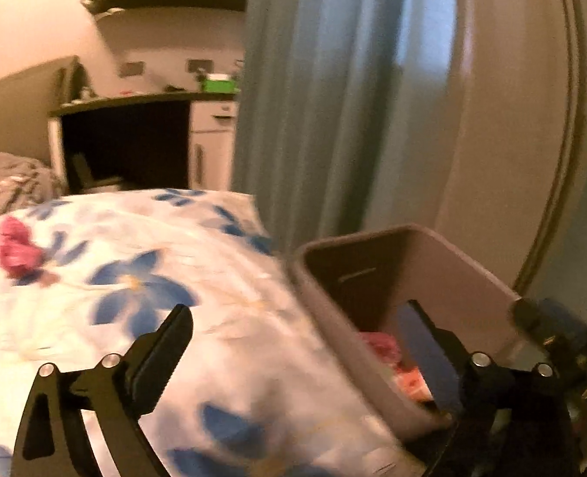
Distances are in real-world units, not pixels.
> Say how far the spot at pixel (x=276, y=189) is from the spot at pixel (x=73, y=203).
roughly 0.66 meters
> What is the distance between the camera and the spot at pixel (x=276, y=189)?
roughly 0.88 meters
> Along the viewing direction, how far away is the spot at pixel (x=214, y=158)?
roughly 1.21 meters
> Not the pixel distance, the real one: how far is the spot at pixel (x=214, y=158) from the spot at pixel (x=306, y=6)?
roughly 0.84 meters
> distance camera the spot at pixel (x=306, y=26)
roughly 0.58 meters
